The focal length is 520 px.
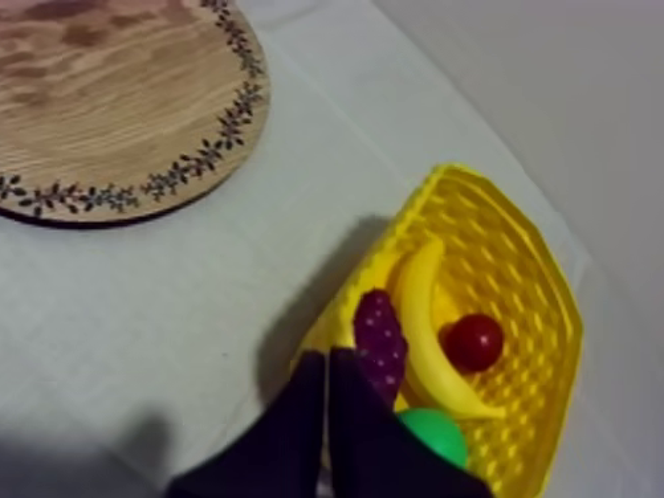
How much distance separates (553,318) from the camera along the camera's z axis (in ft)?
1.231

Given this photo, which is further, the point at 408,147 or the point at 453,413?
the point at 408,147

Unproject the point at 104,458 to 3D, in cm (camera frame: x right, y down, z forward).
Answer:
(-12.2, 11.2, 23.9)

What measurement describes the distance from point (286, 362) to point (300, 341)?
0.019 metres

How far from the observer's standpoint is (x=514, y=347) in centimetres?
39.4

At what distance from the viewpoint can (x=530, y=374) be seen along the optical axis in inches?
14.39

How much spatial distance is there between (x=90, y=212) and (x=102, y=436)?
0.423ft

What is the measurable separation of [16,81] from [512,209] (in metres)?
0.367

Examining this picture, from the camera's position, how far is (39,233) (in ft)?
0.886

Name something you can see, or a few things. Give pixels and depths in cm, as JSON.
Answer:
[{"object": "yellow basket", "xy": [534, 272], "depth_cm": 38.0}]

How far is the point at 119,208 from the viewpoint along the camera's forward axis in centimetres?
29.3

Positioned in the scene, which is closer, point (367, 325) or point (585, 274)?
point (367, 325)

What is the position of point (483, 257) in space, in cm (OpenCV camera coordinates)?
(12.0, 0.7, 39.8)

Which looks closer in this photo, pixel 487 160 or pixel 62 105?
pixel 62 105

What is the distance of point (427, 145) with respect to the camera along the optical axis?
0.509 meters

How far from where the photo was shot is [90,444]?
23.9cm

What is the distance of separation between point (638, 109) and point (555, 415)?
1.277 feet

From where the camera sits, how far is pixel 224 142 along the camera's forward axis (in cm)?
35.6
